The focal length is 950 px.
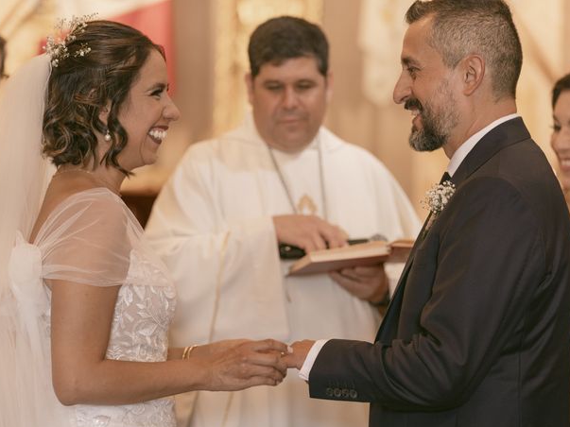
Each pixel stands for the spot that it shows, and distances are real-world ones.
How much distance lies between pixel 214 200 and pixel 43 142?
1556 mm

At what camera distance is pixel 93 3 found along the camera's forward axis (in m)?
6.87

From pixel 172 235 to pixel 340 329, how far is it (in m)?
0.91

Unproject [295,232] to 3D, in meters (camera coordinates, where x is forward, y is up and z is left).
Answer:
(4.25, -0.09, -0.05)

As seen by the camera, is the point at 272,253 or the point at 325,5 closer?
the point at 272,253

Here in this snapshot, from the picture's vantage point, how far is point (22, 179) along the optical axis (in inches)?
125

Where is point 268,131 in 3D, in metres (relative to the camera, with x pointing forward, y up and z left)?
(4.71, 0.41, 0.08)

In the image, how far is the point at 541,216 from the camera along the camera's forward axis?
255cm

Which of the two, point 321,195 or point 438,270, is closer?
point 438,270

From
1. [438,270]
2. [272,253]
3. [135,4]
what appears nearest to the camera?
[438,270]

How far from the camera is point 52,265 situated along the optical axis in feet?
9.31

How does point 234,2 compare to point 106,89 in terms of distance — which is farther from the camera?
point 234,2

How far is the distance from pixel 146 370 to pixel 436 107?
1.20 m

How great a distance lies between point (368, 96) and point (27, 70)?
4.60m

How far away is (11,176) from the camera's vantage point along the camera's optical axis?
316 cm

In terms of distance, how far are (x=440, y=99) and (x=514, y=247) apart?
554 millimetres

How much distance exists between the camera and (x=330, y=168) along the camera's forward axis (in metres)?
4.87

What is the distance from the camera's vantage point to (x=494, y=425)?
2623 millimetres

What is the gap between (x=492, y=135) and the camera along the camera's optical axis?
2.74 metres

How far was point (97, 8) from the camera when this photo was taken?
22.5 ft

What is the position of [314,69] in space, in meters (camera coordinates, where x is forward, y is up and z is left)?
(4.59, 0.70, -0.14)

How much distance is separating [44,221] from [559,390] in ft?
5.31

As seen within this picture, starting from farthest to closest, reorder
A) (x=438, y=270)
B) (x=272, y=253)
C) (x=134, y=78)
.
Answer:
1. (x=272, y=253)
2. (x=134, y=78)
3. (x=438, y=270)
